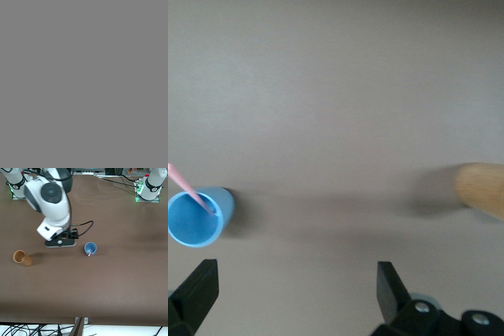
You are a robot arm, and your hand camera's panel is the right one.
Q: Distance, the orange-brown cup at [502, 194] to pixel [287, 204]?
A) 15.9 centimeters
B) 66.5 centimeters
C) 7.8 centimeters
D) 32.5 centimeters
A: D) 32.5 centimeters
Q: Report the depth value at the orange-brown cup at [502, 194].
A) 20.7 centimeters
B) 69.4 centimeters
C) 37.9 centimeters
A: C) 37.9 centimeters
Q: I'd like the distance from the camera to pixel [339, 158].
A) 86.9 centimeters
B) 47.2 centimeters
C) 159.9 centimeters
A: B) 47.2 centimeters
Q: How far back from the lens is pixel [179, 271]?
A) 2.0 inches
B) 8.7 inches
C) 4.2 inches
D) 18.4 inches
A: D) 18.4 inches
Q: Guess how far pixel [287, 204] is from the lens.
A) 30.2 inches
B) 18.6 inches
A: B) 18.6 inches
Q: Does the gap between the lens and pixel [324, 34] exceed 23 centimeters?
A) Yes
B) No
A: A) Yes
